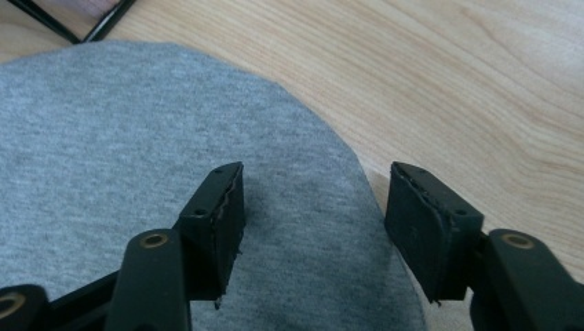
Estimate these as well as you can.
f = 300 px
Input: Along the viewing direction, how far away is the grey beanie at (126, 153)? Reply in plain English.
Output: The depth is 11.5 cm.
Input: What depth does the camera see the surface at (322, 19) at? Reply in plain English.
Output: 12.9 cm, roughly.
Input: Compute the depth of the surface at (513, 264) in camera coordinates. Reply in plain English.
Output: I'd estimate 5.5 cm.
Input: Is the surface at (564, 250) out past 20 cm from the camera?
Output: no
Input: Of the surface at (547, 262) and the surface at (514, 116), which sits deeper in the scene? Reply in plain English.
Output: It's the surface at (514, 116).
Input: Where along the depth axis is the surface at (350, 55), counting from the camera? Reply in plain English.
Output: About 12.5 cm from the camera.
